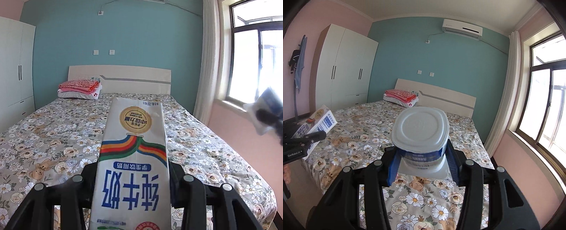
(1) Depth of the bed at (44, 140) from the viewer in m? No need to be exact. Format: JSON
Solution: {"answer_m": 0.7}
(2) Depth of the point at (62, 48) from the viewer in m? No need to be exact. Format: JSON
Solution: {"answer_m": 1.9}
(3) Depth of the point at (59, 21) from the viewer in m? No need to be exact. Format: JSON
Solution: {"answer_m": 1.7}
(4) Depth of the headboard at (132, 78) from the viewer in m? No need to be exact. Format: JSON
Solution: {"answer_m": 2.2}
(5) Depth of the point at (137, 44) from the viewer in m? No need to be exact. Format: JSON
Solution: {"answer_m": 2.1}
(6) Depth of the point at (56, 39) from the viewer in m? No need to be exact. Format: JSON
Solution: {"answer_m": 1.8}
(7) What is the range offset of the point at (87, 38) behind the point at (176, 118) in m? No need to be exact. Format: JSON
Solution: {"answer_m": 0.6}
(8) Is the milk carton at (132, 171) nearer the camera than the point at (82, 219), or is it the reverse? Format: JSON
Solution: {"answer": "point at (82, 219)"}
